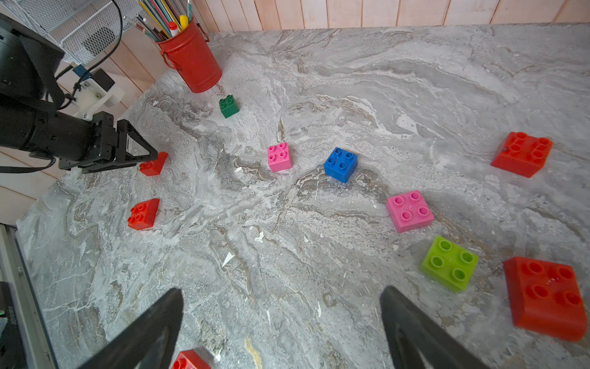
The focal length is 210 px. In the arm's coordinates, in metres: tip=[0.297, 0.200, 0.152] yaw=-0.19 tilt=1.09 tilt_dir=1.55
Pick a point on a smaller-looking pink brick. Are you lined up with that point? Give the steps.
Smaller-looking pink brick: at (408, 210)
Spot straight below the gripper: (328, 317)
Gap right in the image ≈ 0.095 m
Gap up in the image ≈ 0.087 m
Image right, in the arm's axes = (cos(yaw), sin(yaw)) = (cos(-0.19), sin(-0.19)) = (0.982, -0.189)
Image up, in the arm's axes = (-sin(yaw), cos(yaw)) = (0.189, 0.982)
Move = gap right × image right + gap up × image up = 0.095 × (0.982, -0.189) + 0.087 × (0.189, 0.982) = (0.110, 0.067) m
Goal = tip + move = (0.297, 0.200) + (0.110, 0.067) = (0.407, 0.267) m
Distance to move = √(0.110² + 0.067²) = 0.129 m
Lined up (within 0.02 m)? 0.129 ≥ 0.02, so no
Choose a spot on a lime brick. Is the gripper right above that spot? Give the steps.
Lime brick: at (449, 263)
Spot straight below the gripper: (328, 317)
Gap right in the image ≈ 0.113 m
Gap up in the image ≈ 0.036 m
Image right, in the arm's axes = (cos(yaw), sin(yaw)) = (cos(-0.19), sin(-0.19)) = (0.982, -0.189)
Image up, in the arm's axes = (-sin(yaw), cos(yaw)) = (0.189, 0.982)
Move = gap right × image right + gap up × image up = 0.113 × (0.982, -0.189) + 0.036 × (0.189, 0.982) = (0.118, 0.014) m
Goal = tip + move = (0.297, 0.200) + (0.118, 0.014) = (0.415, 0.214) m
Distance to move = √(0.118² + 0.014²) = 0.119 m
Lined up (within 0.02 m)? 0.119 ≥ 0.02, so no
